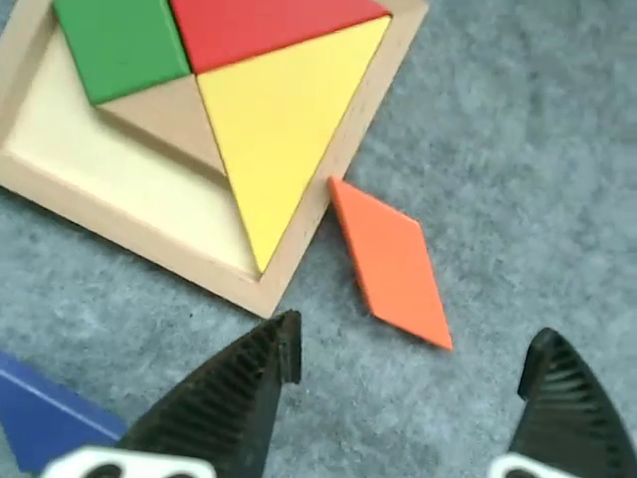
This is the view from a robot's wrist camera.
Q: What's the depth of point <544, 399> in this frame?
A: It's 8.9 cm away.
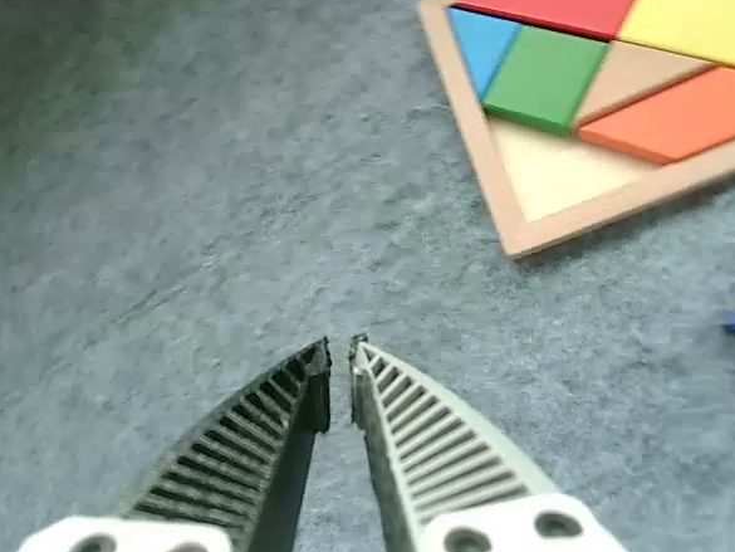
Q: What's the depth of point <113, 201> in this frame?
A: It's 30.8 cm away.
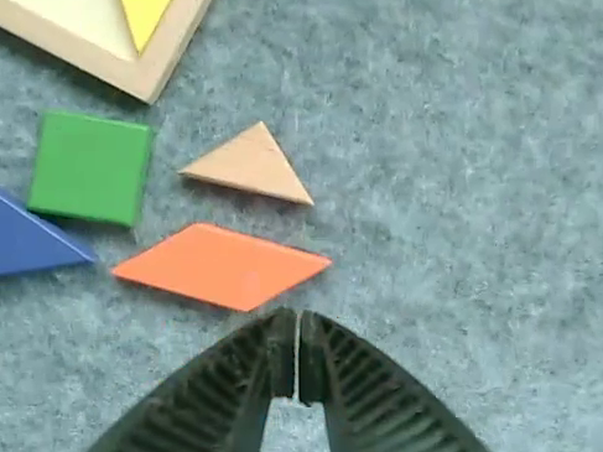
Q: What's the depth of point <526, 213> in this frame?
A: It's 20.1 cm away.
